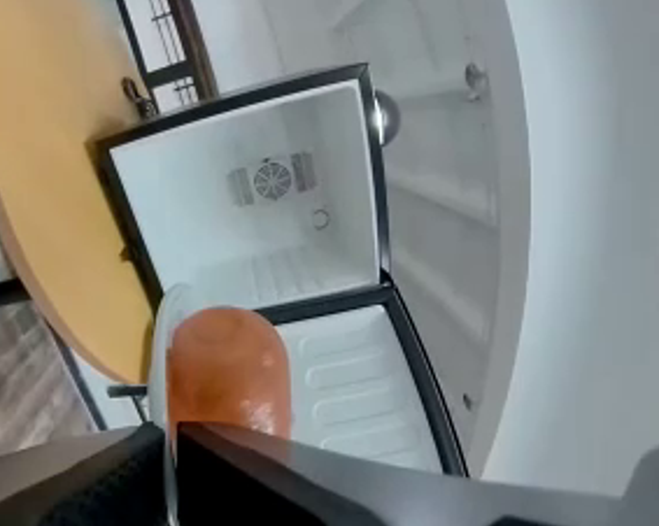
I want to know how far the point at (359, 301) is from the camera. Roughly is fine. ~68cm
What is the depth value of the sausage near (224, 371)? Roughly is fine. ~11cm
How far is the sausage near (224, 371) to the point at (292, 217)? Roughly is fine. ~75cm
